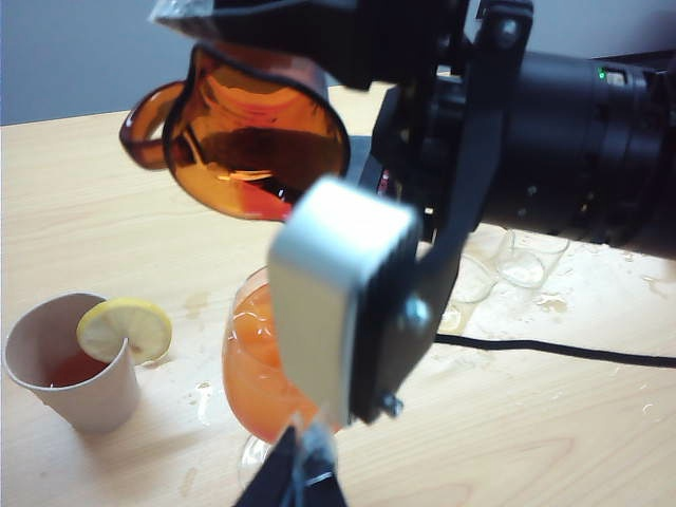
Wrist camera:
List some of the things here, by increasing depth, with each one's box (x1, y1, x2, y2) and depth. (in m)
- lemon slice: [76, 297, 171, 364], 0.315 m
- paper cup: [3, 294, 139, 433], 0.343 m
- clear glass cup: [494, 230, 570, 288], 0.539 m

